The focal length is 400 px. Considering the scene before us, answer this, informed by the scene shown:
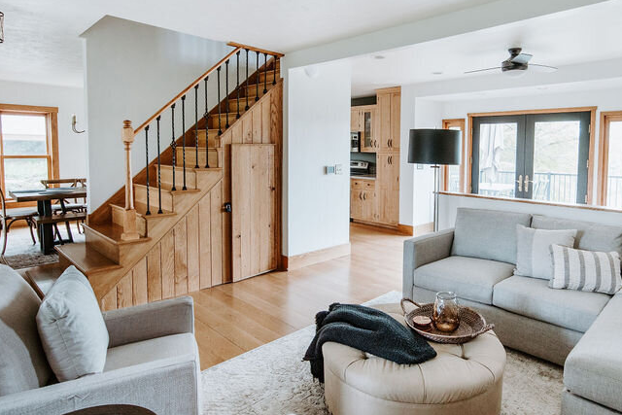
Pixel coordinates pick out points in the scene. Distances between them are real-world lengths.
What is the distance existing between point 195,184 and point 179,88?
5.29ft

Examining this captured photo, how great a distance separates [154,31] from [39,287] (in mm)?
2957

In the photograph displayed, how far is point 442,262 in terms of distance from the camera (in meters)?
3.29

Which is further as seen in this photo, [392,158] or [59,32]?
[392,158]

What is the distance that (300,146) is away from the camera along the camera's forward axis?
15.4 ft

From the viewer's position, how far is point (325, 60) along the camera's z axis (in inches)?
159

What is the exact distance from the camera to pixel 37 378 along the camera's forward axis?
165 centimetres

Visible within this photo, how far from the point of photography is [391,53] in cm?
422

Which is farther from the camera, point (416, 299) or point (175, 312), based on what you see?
point (416, 299)

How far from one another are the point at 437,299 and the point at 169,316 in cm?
141

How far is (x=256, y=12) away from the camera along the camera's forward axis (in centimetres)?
317

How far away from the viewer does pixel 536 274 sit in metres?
2.77

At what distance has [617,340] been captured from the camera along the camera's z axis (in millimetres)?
1824

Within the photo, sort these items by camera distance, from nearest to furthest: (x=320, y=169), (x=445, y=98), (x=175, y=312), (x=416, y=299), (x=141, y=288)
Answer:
(x=175, y=312) → (x=416, y=299) → (x=141, y=288) → (x=320, y=169) → (x=445, y=98)

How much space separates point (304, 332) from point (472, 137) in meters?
4.99

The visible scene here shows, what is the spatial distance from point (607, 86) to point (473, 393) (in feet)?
16.2

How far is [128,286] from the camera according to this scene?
388 cm

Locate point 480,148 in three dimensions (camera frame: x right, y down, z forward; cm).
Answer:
(301, -105, 661)

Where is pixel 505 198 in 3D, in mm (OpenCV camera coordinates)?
(1806, -83, 3461)

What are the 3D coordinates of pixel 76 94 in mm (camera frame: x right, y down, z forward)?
(-4317, -2181, 8183)

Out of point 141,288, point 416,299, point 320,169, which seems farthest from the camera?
point 320,169

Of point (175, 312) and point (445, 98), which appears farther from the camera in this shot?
point (445, 98)

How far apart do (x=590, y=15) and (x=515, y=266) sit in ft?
6.78
